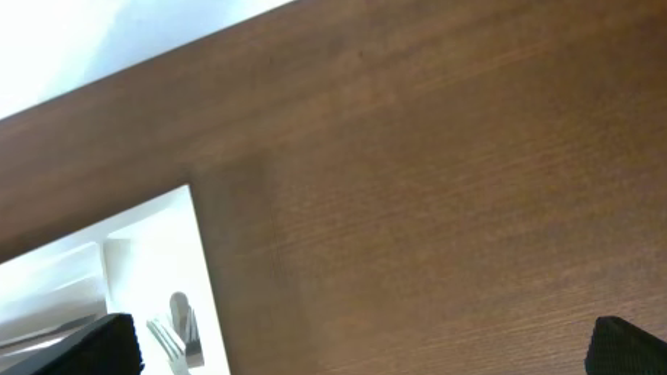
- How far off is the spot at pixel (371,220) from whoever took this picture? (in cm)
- 39.7 centimeters
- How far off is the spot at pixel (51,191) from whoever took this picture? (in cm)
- 51.4 centimeters
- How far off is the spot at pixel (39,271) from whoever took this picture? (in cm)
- 44.1 centimeters
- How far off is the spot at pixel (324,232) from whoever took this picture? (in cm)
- 40.9 centimeters
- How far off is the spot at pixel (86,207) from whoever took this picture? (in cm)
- 49.5 centimeters
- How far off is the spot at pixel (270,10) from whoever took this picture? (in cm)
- 48.3 centimeters
